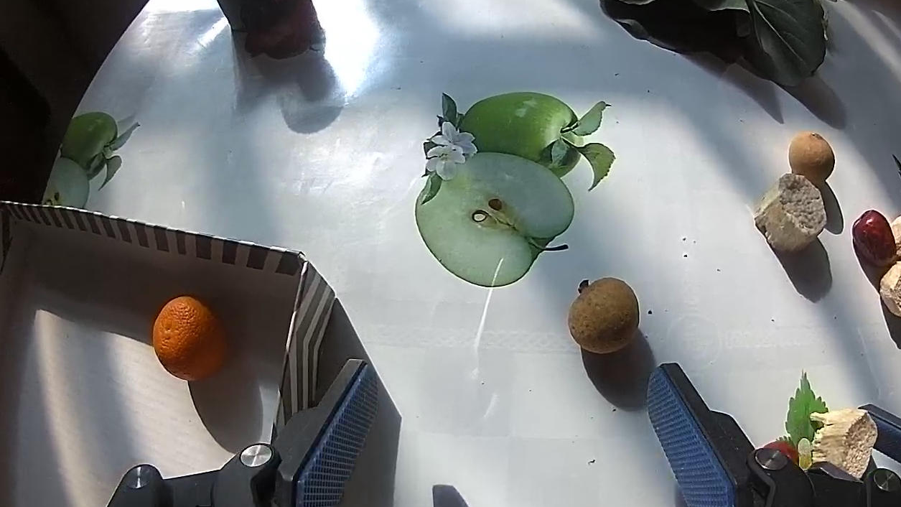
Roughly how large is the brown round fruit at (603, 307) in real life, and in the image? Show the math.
Actual size ≈ 2.4 cm
Opposite edges: (603, 278), (603, 353)
Size in the image = 353 - 278 = 75 px
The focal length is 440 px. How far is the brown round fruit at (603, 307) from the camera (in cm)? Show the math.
Distance from the camera = focal length · actual size / size in the image = 440 · 2.4 / 75 = 14.1 cm
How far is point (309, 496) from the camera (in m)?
0.070
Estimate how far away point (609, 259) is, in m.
0.163
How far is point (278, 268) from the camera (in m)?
0.131
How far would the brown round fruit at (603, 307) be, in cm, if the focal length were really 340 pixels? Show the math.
Distance from the camera = focal length · actual size / size in the image = 340 · 2.4 / 75 = 10.9 cm
